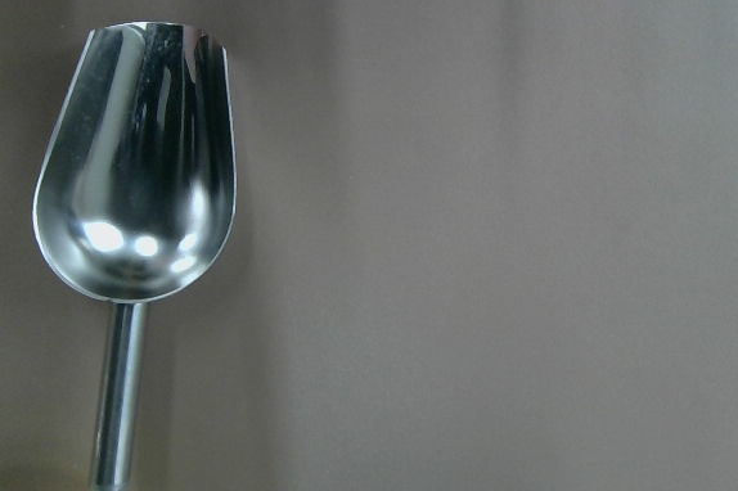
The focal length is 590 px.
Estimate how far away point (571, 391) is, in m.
0.357
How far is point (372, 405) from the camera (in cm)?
35.0
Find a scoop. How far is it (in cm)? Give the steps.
Position in the image: (135, 170)
Endpoints: (34, 226), (200, 276)
Size in pixels = sqrt((200 - 34)^2 + (276 - 226)^2) = 173 px
Physical size: about 8.3 cm
Distance from the camera = focal length * physical size / size in pixels = 590 * 8.3 / 173 = 28.3 cm
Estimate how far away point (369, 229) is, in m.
0.340
